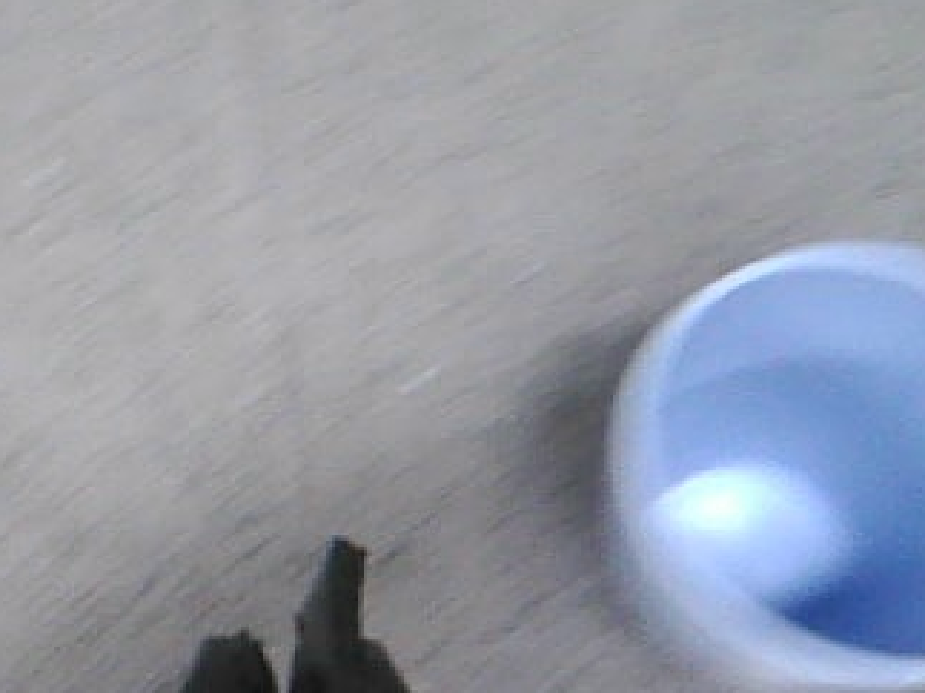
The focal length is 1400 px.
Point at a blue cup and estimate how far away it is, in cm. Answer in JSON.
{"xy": [869, 468], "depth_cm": 30.6}
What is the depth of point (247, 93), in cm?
39.3
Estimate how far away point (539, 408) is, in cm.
35.7
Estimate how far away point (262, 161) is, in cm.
38.6
